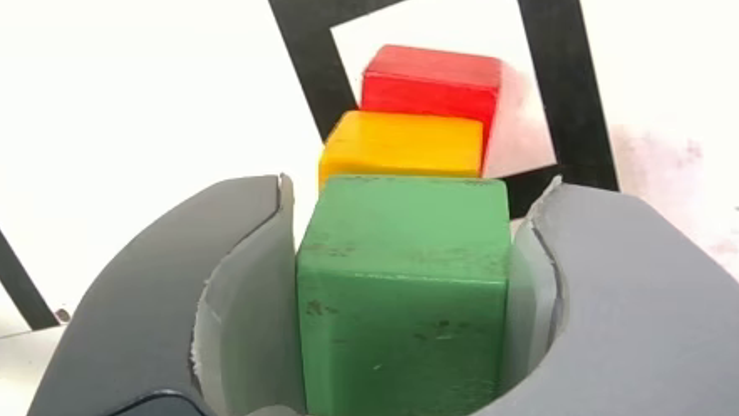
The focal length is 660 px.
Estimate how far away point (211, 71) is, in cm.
24.9
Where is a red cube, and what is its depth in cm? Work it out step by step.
Pixel: (408, 81)
Endpoints: (364, 80), (495, 109)
Size in the image = √((495 - 364)² + (109 - 80)²) = 134 px
Real size ≈ 3.9 cm
Depth = focal length · real size / size in the image = 660 · 3.9 / 134 = 19.2 cm
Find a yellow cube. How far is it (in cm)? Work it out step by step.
Pixel: (371, 143)
Endpoints: (323, 150), (481, 139)
Size in the image = √((481 - 323)² + (150 - 139)²) = 158 px
Real size ≈ 4.3 cm
Depth = focal length · real size / size in the image = 660 · 4.3 / 158 = 18.0 cm
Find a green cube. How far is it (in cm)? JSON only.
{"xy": [371, 329], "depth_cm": 11.0}
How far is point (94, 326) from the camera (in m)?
0.09
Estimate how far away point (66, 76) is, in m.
0.27
